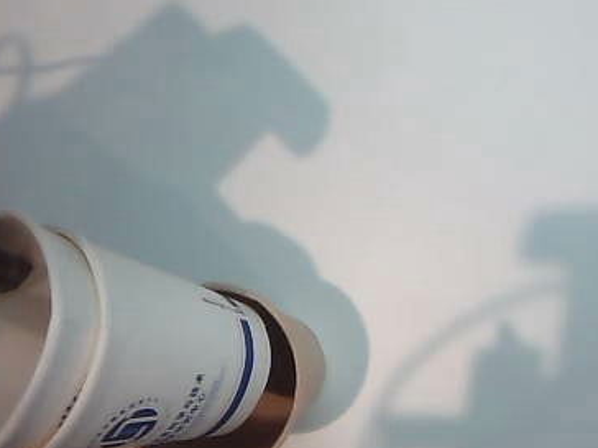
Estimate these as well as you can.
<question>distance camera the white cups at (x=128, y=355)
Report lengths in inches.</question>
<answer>8.5 in</answer>
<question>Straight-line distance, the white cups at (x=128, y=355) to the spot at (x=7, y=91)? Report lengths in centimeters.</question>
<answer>28.4 cm</answer>
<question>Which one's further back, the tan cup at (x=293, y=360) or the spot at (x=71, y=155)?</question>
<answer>The spot at (x=71, y=155)</answer>
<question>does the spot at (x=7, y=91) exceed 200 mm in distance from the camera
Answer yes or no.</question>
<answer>Yes</answer>
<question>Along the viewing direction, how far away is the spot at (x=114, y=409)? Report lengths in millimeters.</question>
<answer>217 mm</answer>
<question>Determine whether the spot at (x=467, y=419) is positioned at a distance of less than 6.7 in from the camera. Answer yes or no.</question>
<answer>No</answer>
